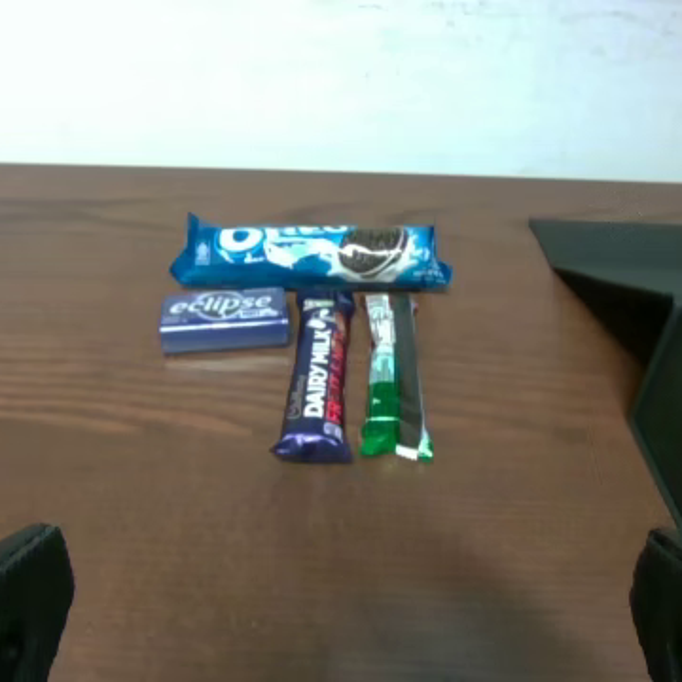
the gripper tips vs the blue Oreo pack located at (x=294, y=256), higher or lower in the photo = lower
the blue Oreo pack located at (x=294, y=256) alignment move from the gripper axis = left: 1.4 inches, then down: 2.3 inches
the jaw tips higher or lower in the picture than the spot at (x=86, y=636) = higher
